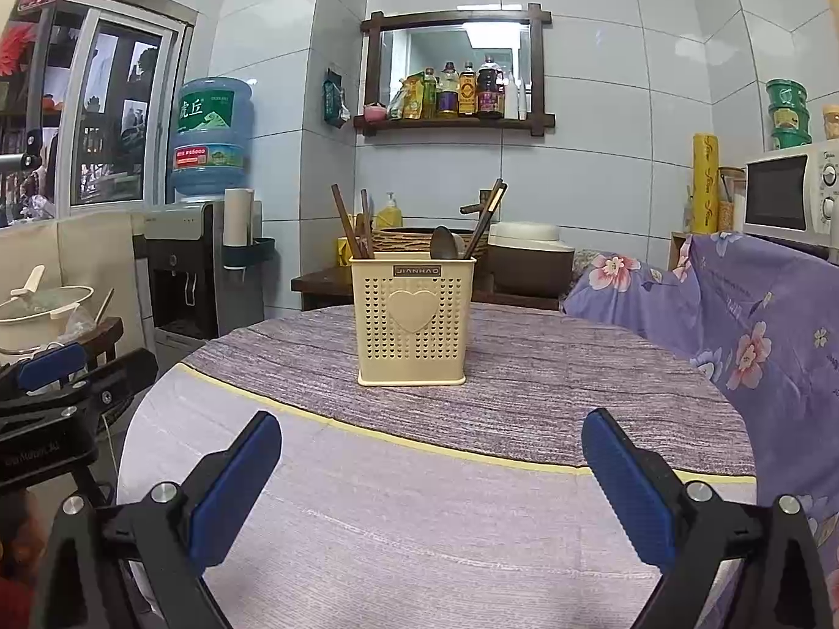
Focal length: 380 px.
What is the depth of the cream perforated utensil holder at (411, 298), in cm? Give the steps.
Actual size ≈ 13.0 cm
Edge pixels: (356, 319), (468, 317)
Size in pixels = sqrt((468 - 356)^2 + (319 - 317)^2) = 112 px
Depth = focal length * actual size / size in pixels = 380 * 13.0 / 112 = 44.1 cm
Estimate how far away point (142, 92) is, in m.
0.861
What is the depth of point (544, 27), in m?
1.141
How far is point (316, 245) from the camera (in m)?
1.249
